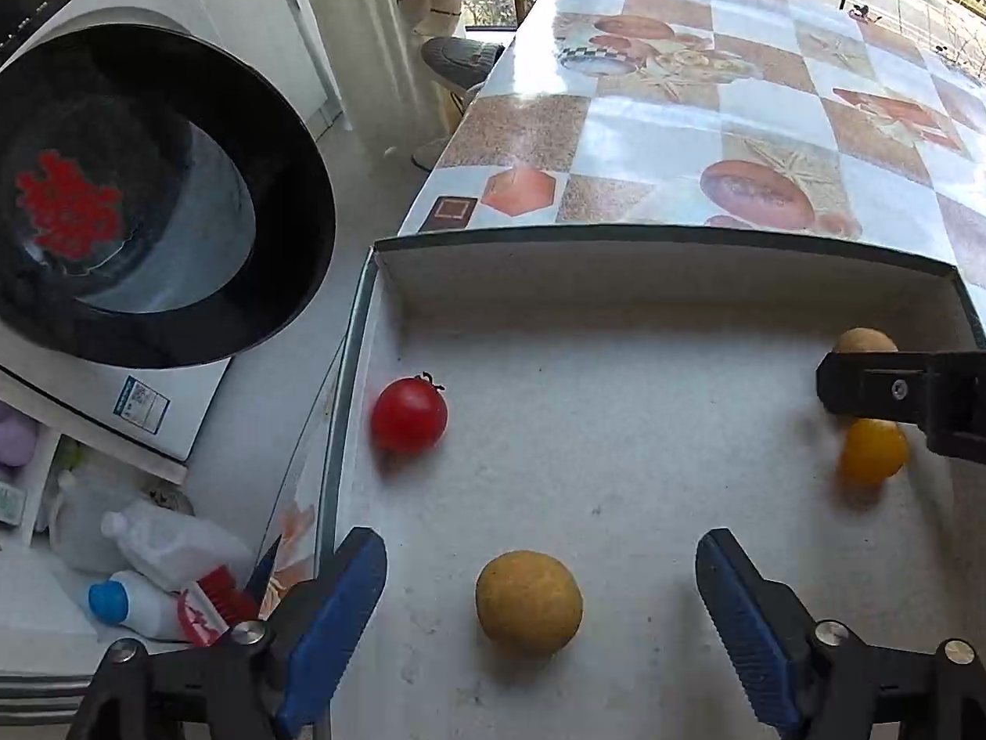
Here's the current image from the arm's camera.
Is the red cherry tomato at (411,412) under 1 centimetre across? (yes/no)
Answer:
no
Which way must the red cherry tomato at (411,412) move to reach the tray at (628,377), left or right?
Answer:
right
